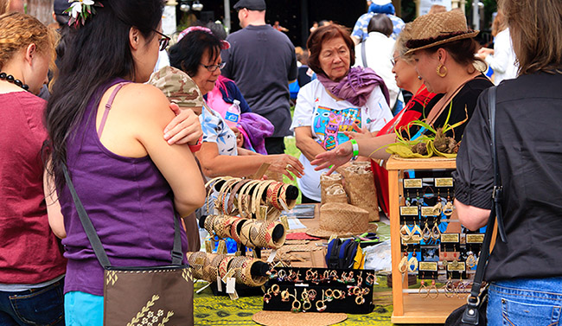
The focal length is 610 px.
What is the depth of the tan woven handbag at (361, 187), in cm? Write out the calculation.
Edges: (353, 162), (371, 221)
True span ~ 35.9 cm
Span in pixels = sqrt((371 - 353)**2 + (221 - 162)**2) = 62 px
Distance from the camera = focal length * true span / span in pixels = 610 * 35.9 / 62 = 353.2 cm
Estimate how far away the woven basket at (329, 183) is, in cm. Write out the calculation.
Edges: (323, 173), (323, 203)
True span ~ 17.7 cm
Span in pixels = 203 - 173 = 30 px
Distance from the camera = focal length * true span / span in pixels = 610 * 17.7 / 30 = 359.9 cm
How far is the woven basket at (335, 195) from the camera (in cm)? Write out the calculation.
Edges: (323, 199), (348, 199)
True span ~ 14.1 cm
Span in pixels = 348 - 323 = 25 px
Distance from the camera = focal length * true span / span in pixels = 610 * 14.1 / 25 = 344.0 cm
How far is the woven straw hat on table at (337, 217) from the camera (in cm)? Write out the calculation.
Edges: (306, 232), (376, 225)
True span ~ 37.2 cm
Span in pixels = sqrt((376 - 306)**2 + (232 - 225)**2) = 70 px
Distance from the camera = focal length * true span / span in pixels = 610 * 37.2 / 70 = 324.2 cm
